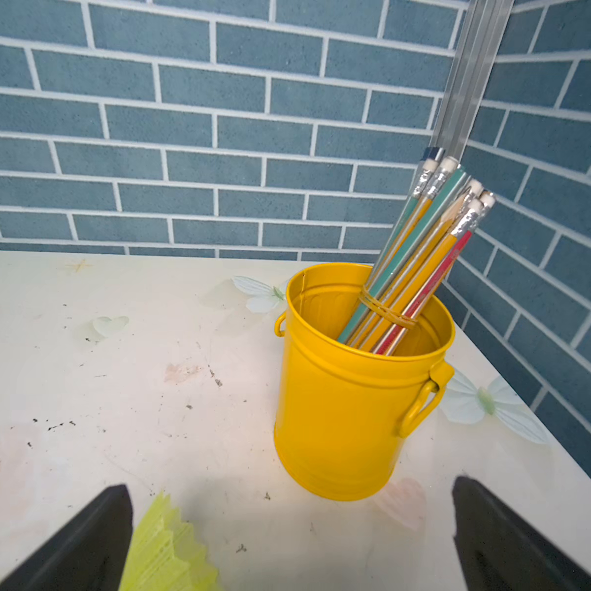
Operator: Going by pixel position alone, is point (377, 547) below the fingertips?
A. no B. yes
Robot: B
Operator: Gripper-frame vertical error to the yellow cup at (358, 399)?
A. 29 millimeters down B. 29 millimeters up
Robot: A
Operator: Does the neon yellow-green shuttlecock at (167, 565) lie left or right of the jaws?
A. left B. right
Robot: A
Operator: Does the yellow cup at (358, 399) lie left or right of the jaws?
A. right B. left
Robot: A
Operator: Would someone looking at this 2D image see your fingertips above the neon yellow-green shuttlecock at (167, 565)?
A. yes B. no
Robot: A
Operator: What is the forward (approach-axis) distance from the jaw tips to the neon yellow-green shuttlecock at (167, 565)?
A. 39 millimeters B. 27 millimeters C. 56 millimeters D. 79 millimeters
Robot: A
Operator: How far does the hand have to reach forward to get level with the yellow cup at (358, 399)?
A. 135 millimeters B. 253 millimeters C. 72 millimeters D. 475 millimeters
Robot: C
